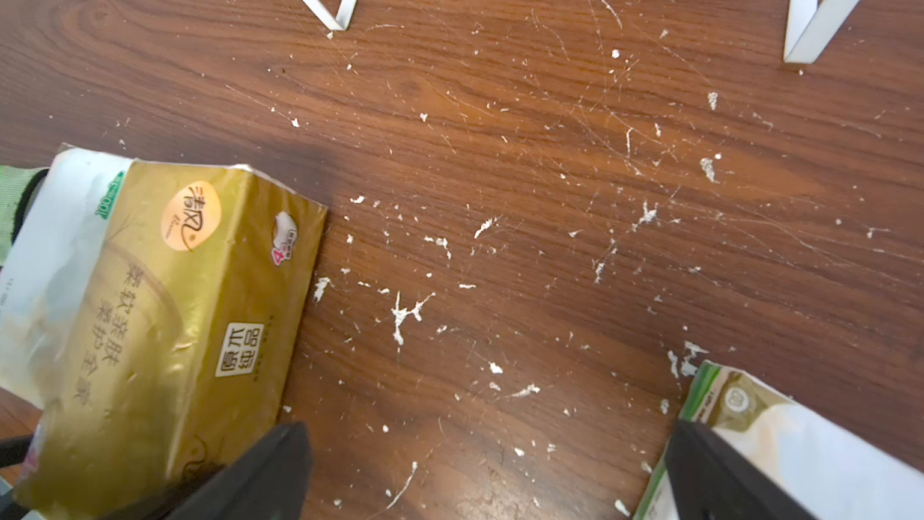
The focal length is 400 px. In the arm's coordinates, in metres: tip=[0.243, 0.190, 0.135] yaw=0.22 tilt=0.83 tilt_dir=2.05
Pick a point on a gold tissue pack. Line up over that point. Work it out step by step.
Gold tissue pack: pixel (179, 349)
Spot straight below the gripper: (536, 404)
Gap right in the image: about -0.151 m
Gap up in the image: about 0.022 m
Image right, in the arm's axes = (cos(yaw), sin(yaw)) = (cos(0.22), sin(0.22)) = (0.976, 0.218)
Image up, in the arm's axes = (-sin(yaw), cos(yaw)) = (-0.218, 0.976)
Move = gap right * image right + gap up * image up = -0.151 * (0.976, 0.218) + 0.022 * (-0.218, 0.976) = (-0.152, -0.011) m
Target = tip + move = (0.243, 0.190) + (-0.152, -0.011) = (0.091, 0.179) m
Distance to move = sqrt((-0.152)^2 + (-0.011)^2) = 0.152 m
Lined up before moving (within 0.02 m)? 0.152 >= 0.02, so no
